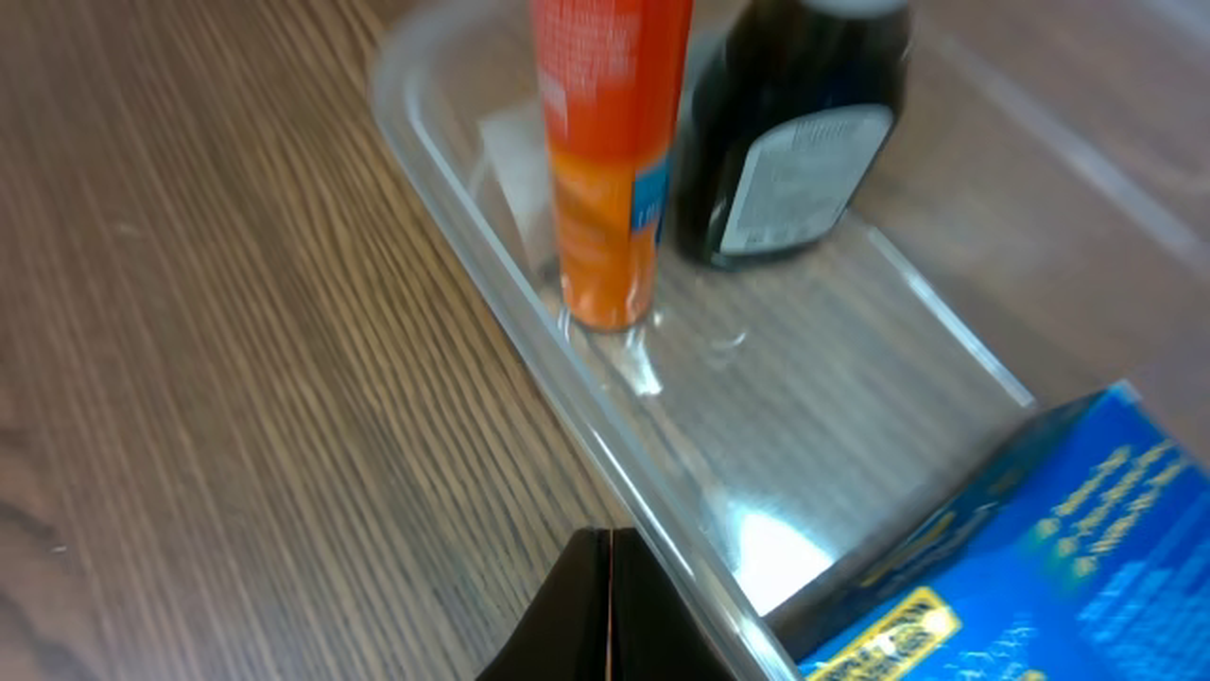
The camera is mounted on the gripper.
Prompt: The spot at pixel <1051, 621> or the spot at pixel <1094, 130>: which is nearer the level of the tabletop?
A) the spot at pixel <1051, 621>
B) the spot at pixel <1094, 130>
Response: B

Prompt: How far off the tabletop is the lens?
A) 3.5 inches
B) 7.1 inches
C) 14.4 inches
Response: B

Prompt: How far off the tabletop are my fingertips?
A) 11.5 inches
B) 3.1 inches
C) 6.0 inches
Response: B

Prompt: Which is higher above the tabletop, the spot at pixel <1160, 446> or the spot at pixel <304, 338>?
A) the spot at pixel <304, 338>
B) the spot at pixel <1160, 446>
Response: B

